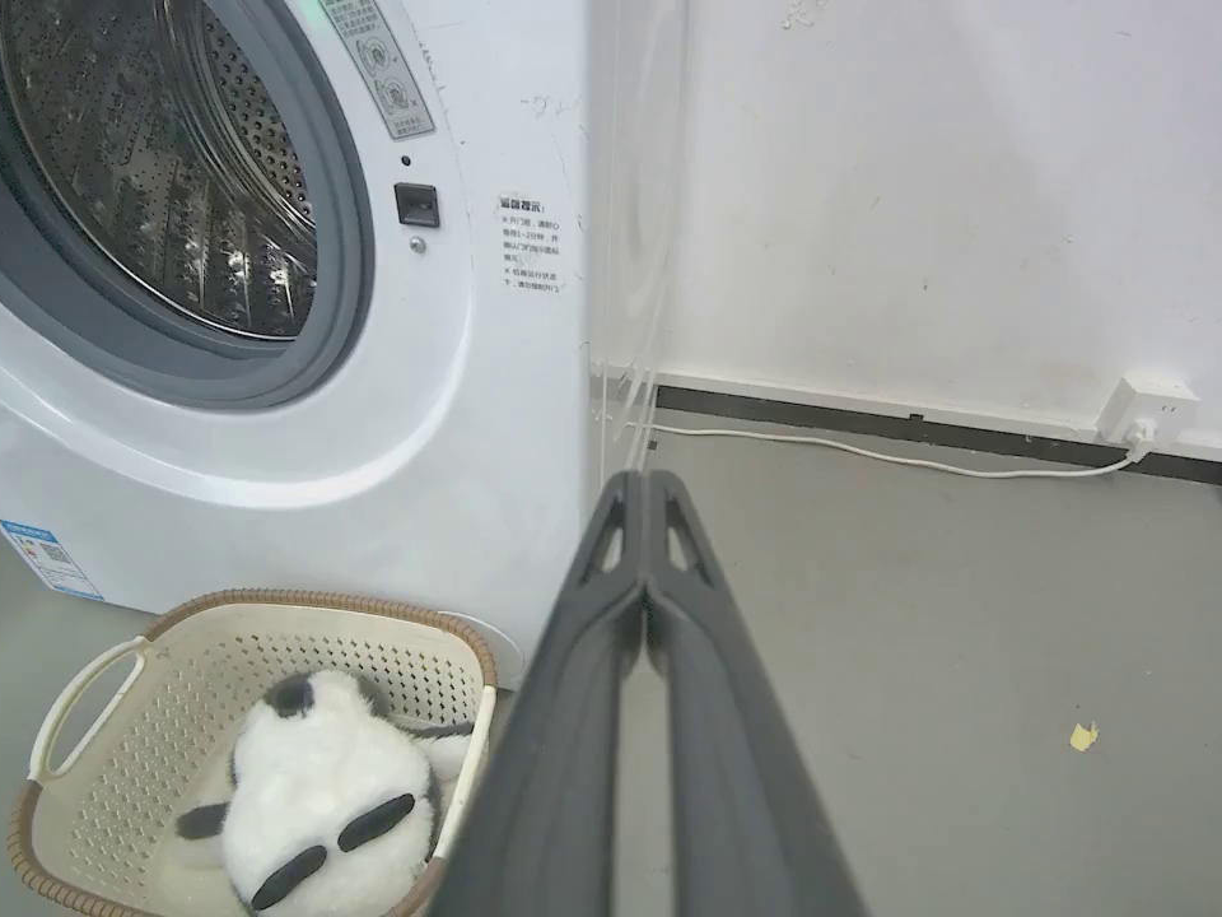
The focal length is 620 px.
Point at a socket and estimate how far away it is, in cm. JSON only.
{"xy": [1150, 399], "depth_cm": 82.0}
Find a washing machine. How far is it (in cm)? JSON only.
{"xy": [256, 233], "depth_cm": 63.6}
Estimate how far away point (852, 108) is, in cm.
70.9
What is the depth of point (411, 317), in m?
0.38
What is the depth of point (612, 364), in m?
0.44
